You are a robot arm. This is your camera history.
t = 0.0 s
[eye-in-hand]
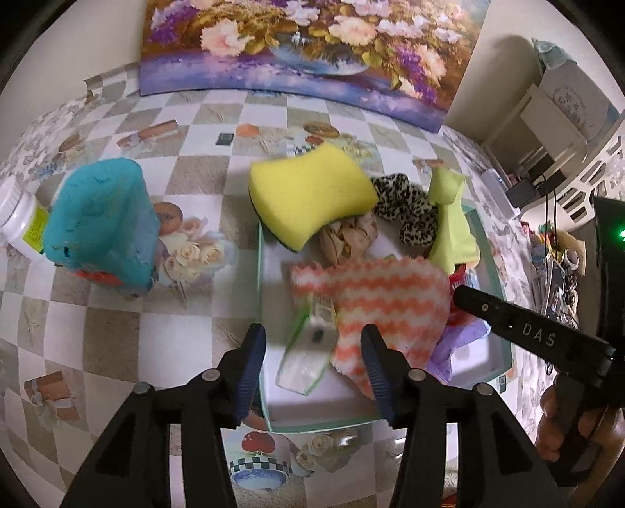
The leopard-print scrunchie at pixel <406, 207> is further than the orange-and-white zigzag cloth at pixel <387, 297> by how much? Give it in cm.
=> 7 cm
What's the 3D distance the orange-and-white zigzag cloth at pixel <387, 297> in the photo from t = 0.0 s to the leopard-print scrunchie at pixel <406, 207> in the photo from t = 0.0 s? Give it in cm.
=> 12 cm
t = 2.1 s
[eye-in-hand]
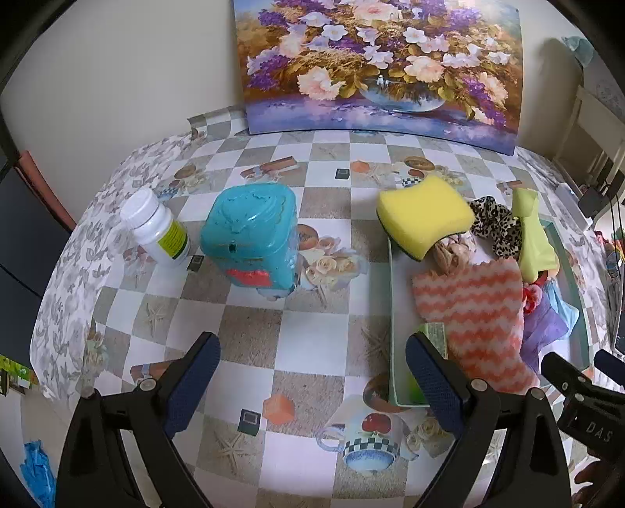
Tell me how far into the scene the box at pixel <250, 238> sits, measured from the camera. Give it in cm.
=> 18 cm
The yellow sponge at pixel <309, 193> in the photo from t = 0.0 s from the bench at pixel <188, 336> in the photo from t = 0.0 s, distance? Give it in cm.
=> 15 cm
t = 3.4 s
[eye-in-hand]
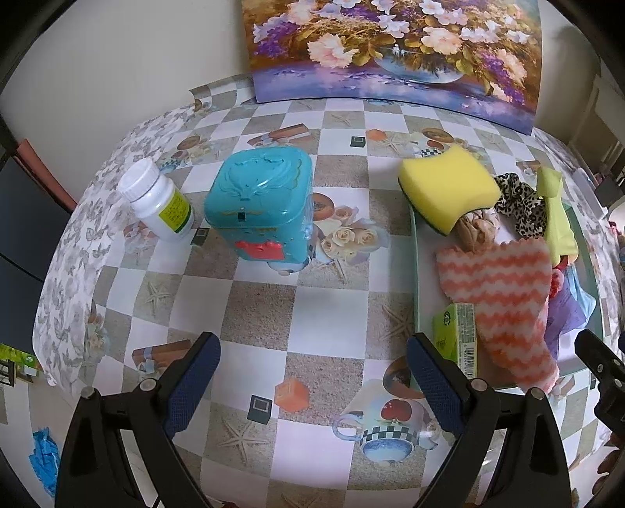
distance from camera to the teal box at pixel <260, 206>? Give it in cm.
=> 16 cm
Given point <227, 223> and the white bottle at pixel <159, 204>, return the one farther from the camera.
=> the white bottle at pixel <159, 204>
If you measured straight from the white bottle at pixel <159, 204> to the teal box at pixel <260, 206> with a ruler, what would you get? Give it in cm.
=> 14 cm
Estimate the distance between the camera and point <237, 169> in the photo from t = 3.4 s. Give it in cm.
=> 18 cm
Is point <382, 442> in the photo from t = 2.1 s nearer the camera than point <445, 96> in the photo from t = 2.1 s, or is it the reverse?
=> point <382, 442> in the photo from t = 2.1 s
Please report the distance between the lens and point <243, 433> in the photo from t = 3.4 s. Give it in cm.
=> 17 cm
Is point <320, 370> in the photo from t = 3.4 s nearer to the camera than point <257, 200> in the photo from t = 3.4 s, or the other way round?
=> point <257, 200> in the photo from t = 3.4 s
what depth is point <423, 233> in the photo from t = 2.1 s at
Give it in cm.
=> 20 cm
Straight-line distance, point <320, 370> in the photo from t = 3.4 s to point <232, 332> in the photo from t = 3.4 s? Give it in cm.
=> 9 cm
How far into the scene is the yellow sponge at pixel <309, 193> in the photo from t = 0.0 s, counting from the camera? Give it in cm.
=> 17 cm
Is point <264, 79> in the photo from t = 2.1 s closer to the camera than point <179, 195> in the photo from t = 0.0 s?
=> no
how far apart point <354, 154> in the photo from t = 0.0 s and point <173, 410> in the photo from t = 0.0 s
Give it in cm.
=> 33 cm
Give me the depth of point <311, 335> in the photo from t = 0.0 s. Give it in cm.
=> 15 cm
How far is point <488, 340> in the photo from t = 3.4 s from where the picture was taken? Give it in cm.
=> 14 cm
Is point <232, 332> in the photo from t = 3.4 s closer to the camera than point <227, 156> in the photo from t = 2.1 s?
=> yes
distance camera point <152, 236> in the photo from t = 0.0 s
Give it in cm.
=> 17 cm
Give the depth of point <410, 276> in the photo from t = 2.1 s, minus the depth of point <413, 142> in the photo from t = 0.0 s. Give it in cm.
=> -11 cm
